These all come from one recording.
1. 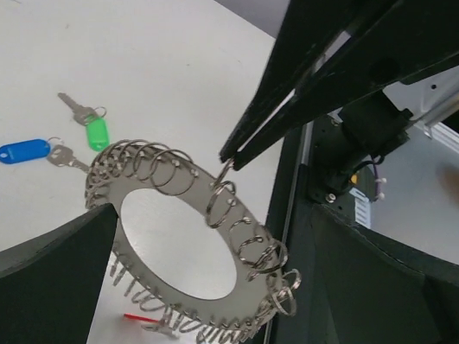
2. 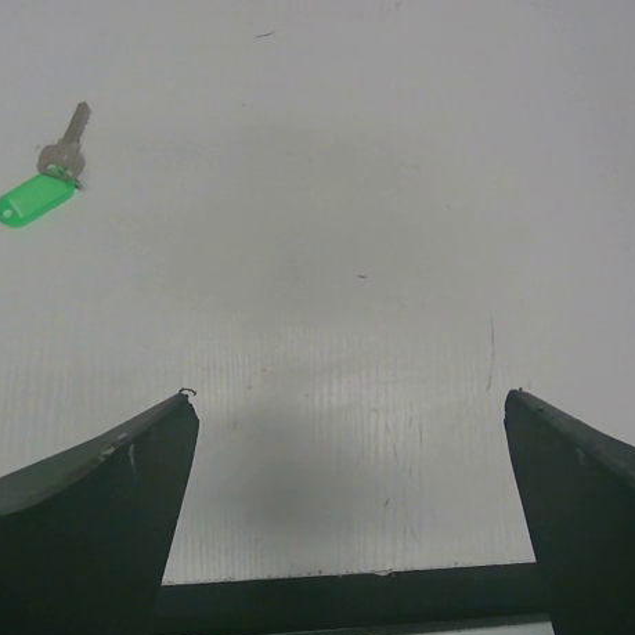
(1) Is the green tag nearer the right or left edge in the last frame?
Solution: left
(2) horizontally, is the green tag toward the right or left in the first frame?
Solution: left
